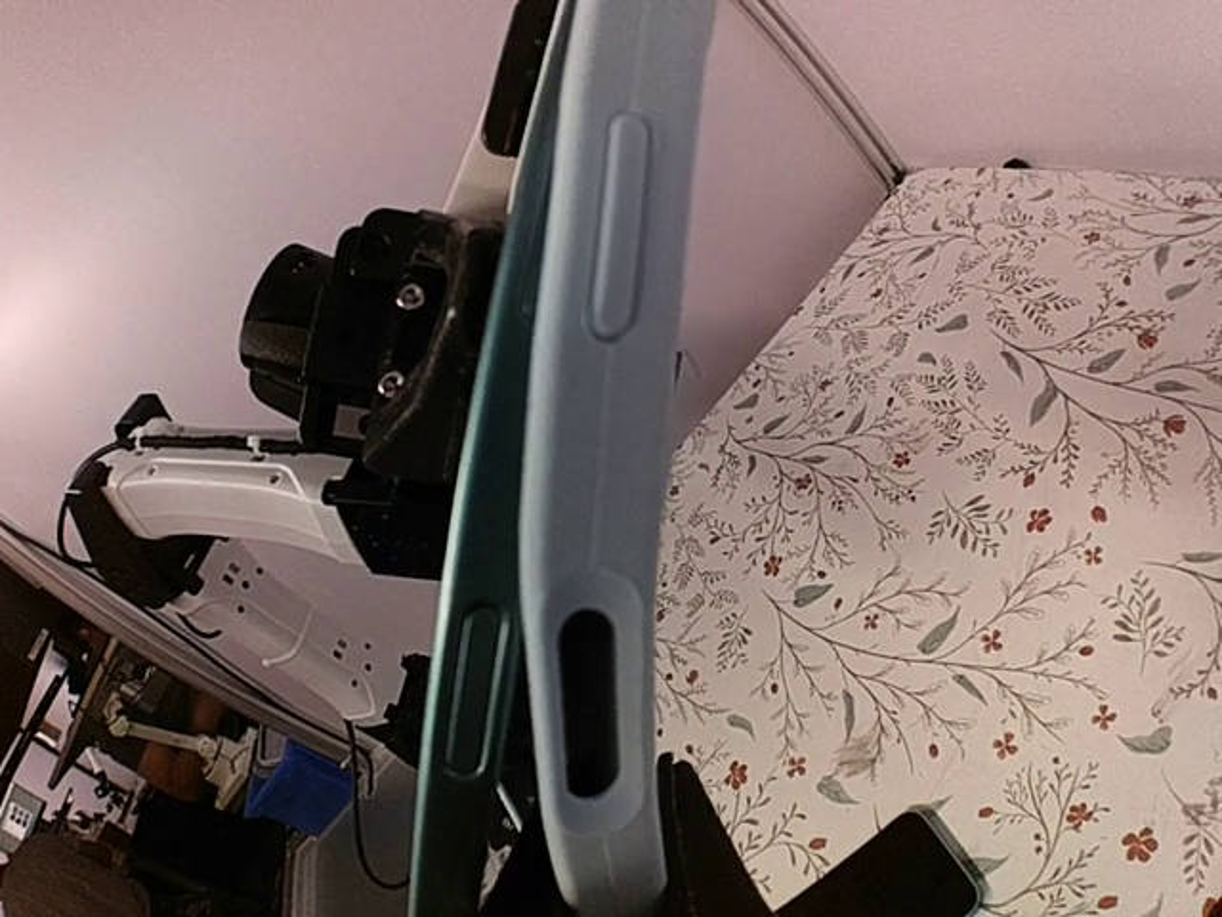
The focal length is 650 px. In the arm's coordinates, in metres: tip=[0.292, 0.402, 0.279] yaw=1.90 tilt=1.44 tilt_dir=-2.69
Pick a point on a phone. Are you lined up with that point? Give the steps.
Phone: at (909, 870)
Where the gripper would land if lowered straight down: (1025, 911)
Offset right in the image ~ -0.049 m
Offset up in the image ~ 0.043 m
Image right, in the arm's axes = (cos(yaw), sin(yaw)) = (cos(1.90), sin(1.90)) = (-0.323, 0.946)
Image up, in the arm's axes = (-sin(yaw), cos(yaw)) = (-0.946, -0.323)
Move = offset right * image right + offset up * image up = -0.049 * (-0.323, 0.946) + 0.043 * (-0.946, -0.323) = (-0.025, -0.060) m
Target = tip + move = (0.292, 0.402) + (-0.025, -0.060) = (0.267, 0.342) m
Length of the move = sqrt((-0.025)**2 + (-0.060)**2) = 0.065 m
Lined up (within 0.02 m)? 0.065 >= 0.02, so no
